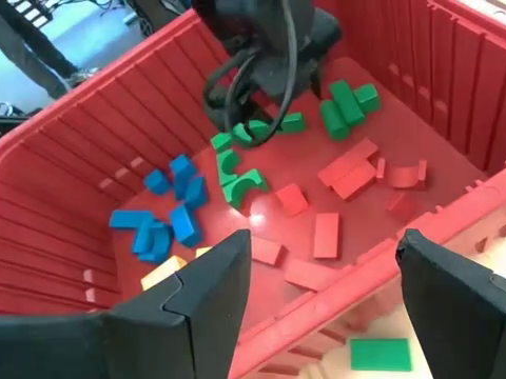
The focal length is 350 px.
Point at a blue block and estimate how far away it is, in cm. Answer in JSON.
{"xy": [125, 219], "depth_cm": 55.8}
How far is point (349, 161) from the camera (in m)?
0.479
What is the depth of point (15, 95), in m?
2.676
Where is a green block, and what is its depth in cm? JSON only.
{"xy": [376, 354], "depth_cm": 36.0}
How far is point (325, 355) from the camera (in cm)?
38.0
